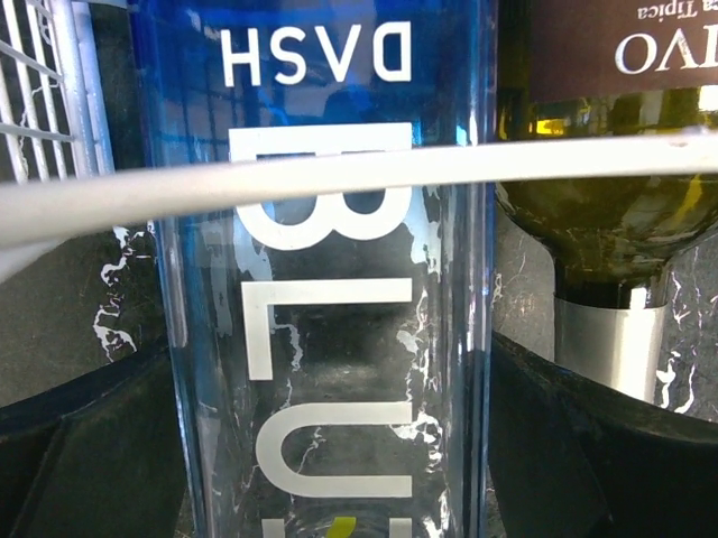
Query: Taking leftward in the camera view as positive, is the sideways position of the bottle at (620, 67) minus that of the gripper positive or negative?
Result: Negative.
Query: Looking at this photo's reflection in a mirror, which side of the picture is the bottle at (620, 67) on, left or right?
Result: Left.
